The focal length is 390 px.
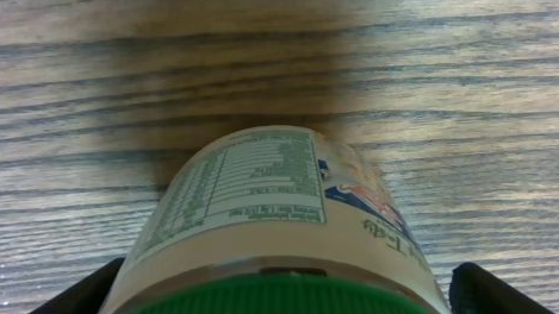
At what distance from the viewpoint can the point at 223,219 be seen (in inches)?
2.98

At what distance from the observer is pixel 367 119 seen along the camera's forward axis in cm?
10.7

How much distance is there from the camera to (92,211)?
0.118 m

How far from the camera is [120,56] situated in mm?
100

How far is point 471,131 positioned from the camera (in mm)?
108

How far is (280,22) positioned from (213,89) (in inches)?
0.99

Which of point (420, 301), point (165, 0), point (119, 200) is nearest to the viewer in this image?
point (420, 301)

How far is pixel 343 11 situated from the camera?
95 millimetres

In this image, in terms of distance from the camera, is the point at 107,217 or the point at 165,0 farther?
the point at 107,217

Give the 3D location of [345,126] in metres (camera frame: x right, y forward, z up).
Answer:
(0.019, 0.108, 0.009)

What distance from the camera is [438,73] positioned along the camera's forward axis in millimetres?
102

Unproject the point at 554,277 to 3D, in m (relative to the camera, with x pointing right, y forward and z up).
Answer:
(0.097, 0.131, -0.043)

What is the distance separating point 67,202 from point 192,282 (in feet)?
0.236

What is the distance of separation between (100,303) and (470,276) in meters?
0.079

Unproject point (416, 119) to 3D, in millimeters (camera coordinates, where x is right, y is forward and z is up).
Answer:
(39, 107, 11)

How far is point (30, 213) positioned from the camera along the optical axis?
0.119 meters

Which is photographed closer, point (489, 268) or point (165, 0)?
point (165, 0)

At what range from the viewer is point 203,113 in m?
0.106

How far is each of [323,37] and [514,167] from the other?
7.1 cm

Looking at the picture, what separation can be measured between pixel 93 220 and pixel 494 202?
0.123 meters

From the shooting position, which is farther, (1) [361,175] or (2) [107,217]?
(2) [107,217]

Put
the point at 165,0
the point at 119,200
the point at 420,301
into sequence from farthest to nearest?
the point at 119,200 → the point at 165,0 → the point at 420,301

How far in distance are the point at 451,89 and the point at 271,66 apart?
0.165ft
